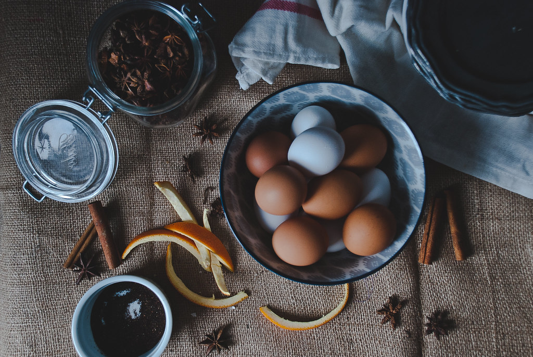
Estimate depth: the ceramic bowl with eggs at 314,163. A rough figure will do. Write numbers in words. thirty-two centimetres
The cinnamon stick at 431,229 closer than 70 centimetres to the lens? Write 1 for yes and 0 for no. 1
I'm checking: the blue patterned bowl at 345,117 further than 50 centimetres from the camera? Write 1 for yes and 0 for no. 0
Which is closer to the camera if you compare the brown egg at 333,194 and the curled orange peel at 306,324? the brown egg
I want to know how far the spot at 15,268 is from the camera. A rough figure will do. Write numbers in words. forty centimetres
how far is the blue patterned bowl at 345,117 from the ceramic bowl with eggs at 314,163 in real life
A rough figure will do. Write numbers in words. seven centimetres
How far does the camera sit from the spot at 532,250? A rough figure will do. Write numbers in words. thirty-nine centimetres
